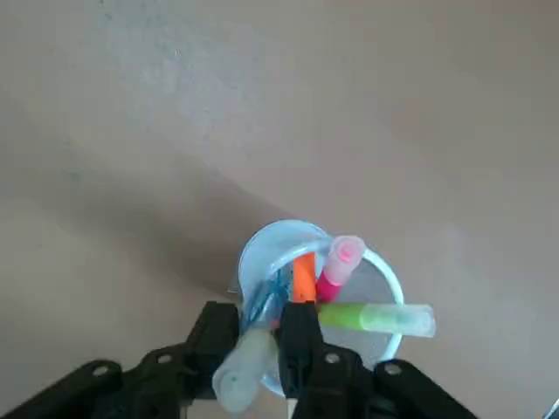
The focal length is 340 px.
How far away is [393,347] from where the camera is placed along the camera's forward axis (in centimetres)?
18.2

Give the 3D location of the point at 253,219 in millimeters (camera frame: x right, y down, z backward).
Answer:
(-21, 5, -254)

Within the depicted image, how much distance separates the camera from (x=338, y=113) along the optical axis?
0.833ft

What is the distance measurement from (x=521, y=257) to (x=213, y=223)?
27.2 centimetres

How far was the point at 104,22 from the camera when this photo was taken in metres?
0.218

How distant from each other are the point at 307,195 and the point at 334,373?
0.174m

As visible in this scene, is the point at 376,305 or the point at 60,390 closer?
the point at 60,390

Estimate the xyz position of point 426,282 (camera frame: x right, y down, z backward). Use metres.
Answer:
(0.123, 0.059, -0.287)

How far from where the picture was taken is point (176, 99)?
9.16 inches

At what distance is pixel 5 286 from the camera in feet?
0.755

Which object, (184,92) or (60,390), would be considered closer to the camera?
(60,390)

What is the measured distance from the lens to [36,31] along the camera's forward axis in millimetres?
213

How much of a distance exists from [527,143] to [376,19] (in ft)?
0.549

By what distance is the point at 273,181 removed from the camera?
25.2 centimetres

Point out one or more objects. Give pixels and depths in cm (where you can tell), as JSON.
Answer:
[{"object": "pen", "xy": [246, 357]}, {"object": "cup", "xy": [385, 279], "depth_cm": 17.2}]

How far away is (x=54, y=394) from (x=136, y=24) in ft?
0.734

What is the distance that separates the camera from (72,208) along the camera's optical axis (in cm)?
23.1

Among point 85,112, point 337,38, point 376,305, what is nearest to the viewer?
point 376,305
